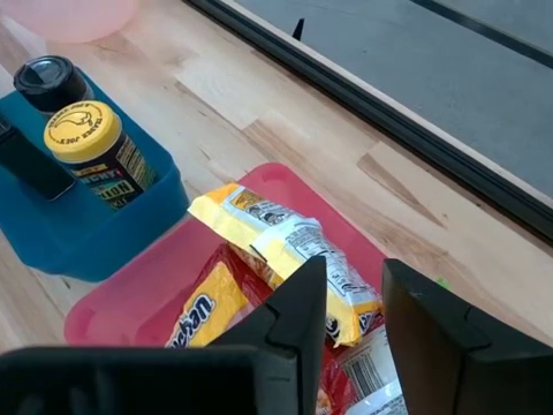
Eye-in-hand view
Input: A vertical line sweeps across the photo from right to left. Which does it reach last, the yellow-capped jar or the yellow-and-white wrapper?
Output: the yellow-capped jar
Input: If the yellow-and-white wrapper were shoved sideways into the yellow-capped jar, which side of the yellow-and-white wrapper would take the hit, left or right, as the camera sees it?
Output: left
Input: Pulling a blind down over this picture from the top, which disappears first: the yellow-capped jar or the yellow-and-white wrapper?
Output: the yellow-capped jar
